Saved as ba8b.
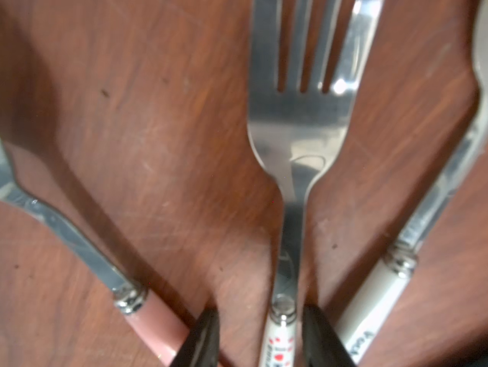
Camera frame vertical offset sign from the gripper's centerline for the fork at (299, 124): up
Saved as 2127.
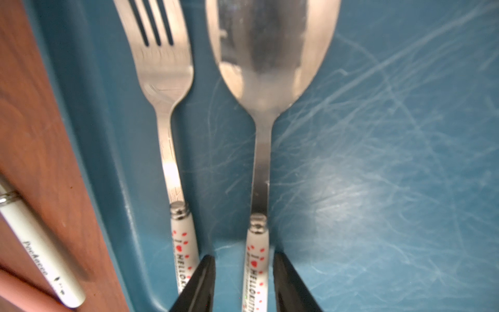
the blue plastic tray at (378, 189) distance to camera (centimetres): 7.5
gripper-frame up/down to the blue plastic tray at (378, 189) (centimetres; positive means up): 4.3
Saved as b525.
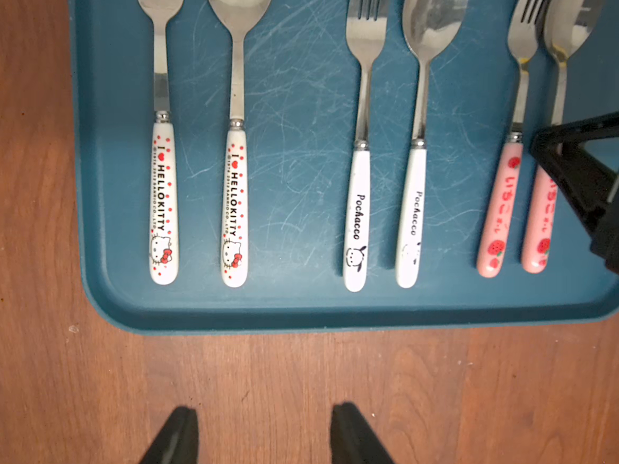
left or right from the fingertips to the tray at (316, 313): right
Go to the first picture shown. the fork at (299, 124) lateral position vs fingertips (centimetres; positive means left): -0.7
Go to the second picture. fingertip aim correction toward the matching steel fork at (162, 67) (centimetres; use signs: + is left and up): [3.1, 8.7]
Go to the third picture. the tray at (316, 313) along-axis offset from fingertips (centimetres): 11.1
